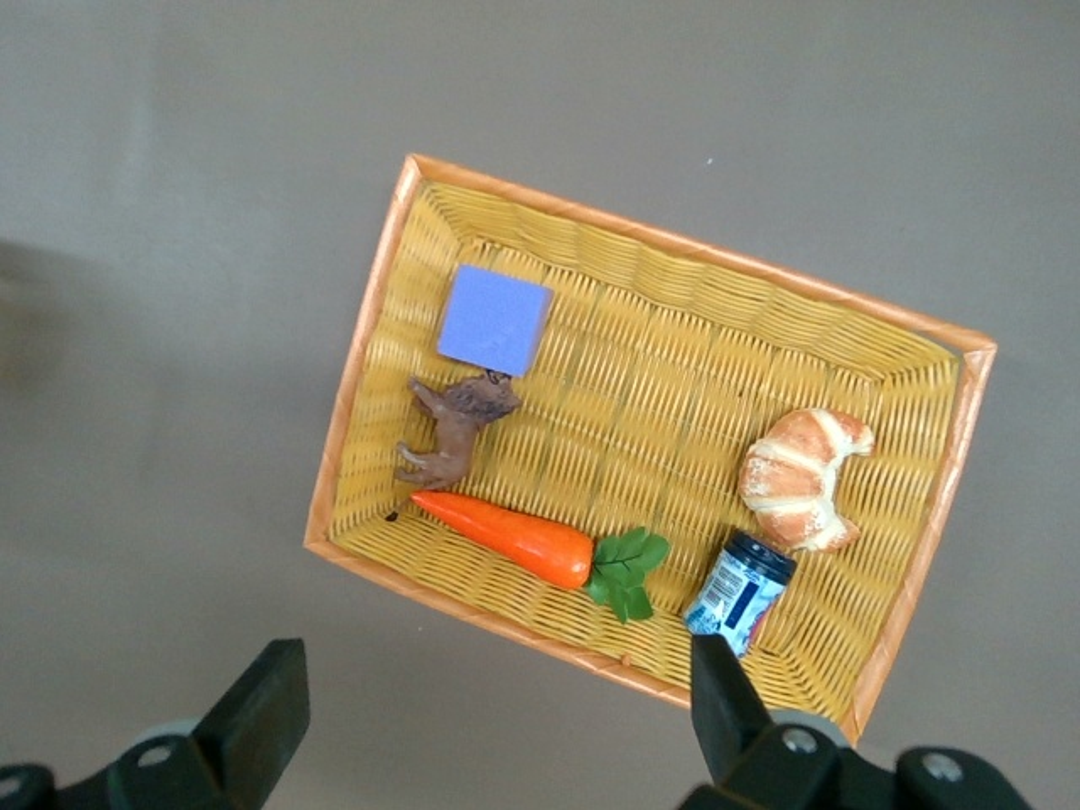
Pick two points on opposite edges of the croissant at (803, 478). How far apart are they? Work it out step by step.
True size ≈ 9.3 cm
Edge pixels: (793, 548), (814, 410)
Apparent size = √((814 - 793)² + (548 - 410)²) = 140 px
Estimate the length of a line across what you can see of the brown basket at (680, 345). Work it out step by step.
True size ≈ 28.5 cm
Edge pixels: (574, 661), (705, 245)
Apparent size = √((705 - 574)² + (661 - 245)²) = 436 px
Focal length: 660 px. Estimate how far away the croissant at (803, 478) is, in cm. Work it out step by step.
Distance from the camera = focal length × true size / apparent size = 660 × 9.3 / 140 = 43.8 cm
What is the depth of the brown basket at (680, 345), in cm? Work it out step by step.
Distance from the camera = focal length × true size / apparent size = 660 × 28.5 / 436 = 43.1 cm
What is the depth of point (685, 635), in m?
0.47
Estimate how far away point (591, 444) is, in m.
0.49
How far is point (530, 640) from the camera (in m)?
0.44
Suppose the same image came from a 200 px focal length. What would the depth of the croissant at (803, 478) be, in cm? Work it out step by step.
Distance from the camera = focal length × true size / apparent size = 200 × 9.3 / 140 = 13.3 cm
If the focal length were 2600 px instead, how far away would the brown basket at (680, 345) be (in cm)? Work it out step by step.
Distance from the camera = focal length × true size / apparent size = 2600 × 28.5 / 436 = 170.0 cm
